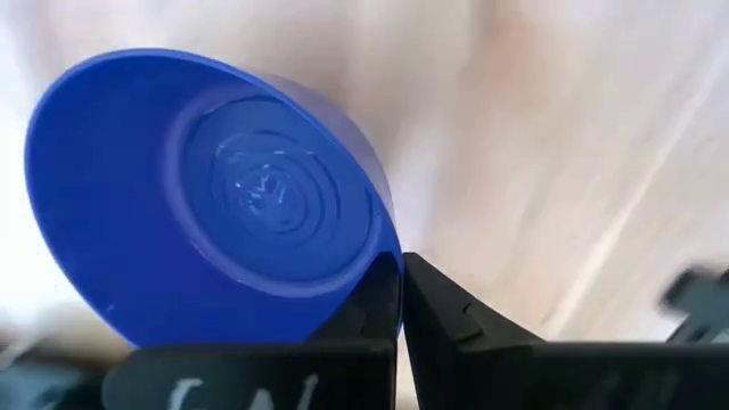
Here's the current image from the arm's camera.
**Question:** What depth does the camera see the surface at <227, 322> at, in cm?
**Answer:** About 14.6 centimeters.

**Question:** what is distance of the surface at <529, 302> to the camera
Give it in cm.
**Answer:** About 20.4 centimeters.

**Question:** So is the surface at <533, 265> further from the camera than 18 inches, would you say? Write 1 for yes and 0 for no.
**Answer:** 0

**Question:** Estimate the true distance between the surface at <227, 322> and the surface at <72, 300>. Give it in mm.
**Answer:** About 160 millimeters.

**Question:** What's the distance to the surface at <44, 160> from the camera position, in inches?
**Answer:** About 4.3 inches.

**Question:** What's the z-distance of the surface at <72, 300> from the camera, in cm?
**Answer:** About 23.4 centimeters.

